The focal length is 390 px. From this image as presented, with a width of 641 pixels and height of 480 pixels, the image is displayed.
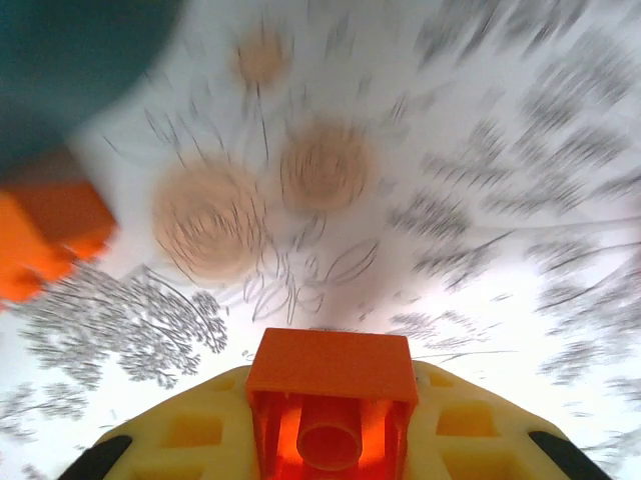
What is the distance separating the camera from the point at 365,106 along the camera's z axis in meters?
0.116

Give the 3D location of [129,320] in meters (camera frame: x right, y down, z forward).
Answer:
(-0.071, 0.030, 0.142)

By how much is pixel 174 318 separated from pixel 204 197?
4.6cm

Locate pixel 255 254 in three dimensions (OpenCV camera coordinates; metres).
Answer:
(-0.022, 0.005, 0.130)

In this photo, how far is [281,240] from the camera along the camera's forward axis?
0.128m

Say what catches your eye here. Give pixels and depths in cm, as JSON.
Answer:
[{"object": "loose orange brick", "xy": [45, 240], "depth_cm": 10.5}]

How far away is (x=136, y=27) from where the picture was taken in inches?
4.67

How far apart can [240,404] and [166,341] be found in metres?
0.081

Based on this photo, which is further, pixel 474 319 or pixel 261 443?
pixel 474 319

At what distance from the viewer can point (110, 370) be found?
0.148 meters

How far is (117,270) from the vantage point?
0.138 m

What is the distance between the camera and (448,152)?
0.116m

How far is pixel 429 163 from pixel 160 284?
9.9cm

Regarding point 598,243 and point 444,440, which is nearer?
point 444,440

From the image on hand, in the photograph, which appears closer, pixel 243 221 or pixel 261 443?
pixel 261 443

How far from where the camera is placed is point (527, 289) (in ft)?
0.398

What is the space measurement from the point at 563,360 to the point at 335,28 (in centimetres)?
12.5

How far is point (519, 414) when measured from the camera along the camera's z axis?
2.63 inches
